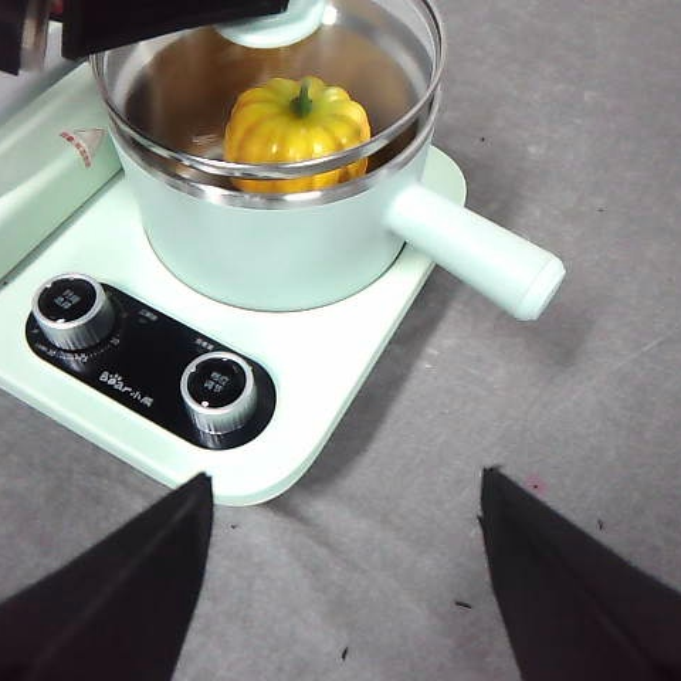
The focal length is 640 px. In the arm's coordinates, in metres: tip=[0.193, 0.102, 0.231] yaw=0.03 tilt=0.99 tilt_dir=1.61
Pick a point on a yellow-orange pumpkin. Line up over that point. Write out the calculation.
Yellow-orange pumpkin: at (295, 128)
Going straight down, the gripper lands at: (344, 672)
Error right in the picture: about -0.028 m
Error up in the picture: about 0.235 m
Picture right, in the arm's axes = (cos(yaw), sin(yaw)) = (cos(0.03), sin(0.03)) = (1.000, 0.030)
Picture up, in the arm's axes = (-sin(yaw), cos(yaw)) = (-0.030, 1.000)
Move = error right * picture right + error up * picture up = -0.028 * (1.000, 0.030) + 0.235 * (-0.030, 1.000) = (-0.035, 0.234) m
Target = tip + move = (0.193, 0.102) + (-0.035, 0.234) = (0.158, 0.336) m
Length of the move = sqrt((-0.035)^2 + 0.234^2) = 0.237 m
Lined up before moving (within 0.02 m)? 0.237 >= 0.02, so no
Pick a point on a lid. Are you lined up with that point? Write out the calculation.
Lid: at (406, 43)
Going straight down, the gripper lands at: (344, 672)
Error right in the picture: about 0.028 m
Error up in the picture: about 0.252 m
Picture right, in the arm's axes = (cos(yaw), sin(yaw)) = (cos(0.03), sin(0.03)) = (1.000, 0.030)
Picture up, in the arm's axes = (-sin(yaw), cos(yaw)) = (-0.030, 1.000)
Move = error right * picture right + error up * picture up = 0.028 * (1.000, 0.030) + 0.252 * (-0.030, 1.000) = (0.020, 0.253) m
Target = tip + move = (0.193, 0.102) + (0.020, 0.253) = (0.213, 0.355) m
Length of the move = sqrt(0.020^2 + 0.253^2) = 0.254 m
Lined up (within 0.02 m)? 0.254 >= 0.02, so no
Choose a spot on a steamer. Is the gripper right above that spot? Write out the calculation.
Steamer: at (280, 241)
Going straight down, the gripper lands at: (344, 672)
Error right in the picture: about -0.030 m
Error up in the picture: about 0.153 m
Picture right, in the arm's axes = (cos(yaw), sin(yaw)) = (cos(0.03), sin(0.03)) = (1.000, 0.030)
Picture up, in the arm's axes = (-sin(yaw), cos(yaw)) = (-0.030, 1.000)
Move = error right * picture right + error up * picture up = -0.030 * (1.000, 0.030) + 0.153 * (-0.030, 1.000) = (-0.035, 0.152) m
Target = tip + move = (0.193, 0.102) + (-0.035, 0.152) = (0.158, 0.254) m
Length of the move = sqrt((-0.035)^2 + 0.152^2) = 0.156 m
Lined up (within 0.02 m)? 0.156 >= 0.02, so no
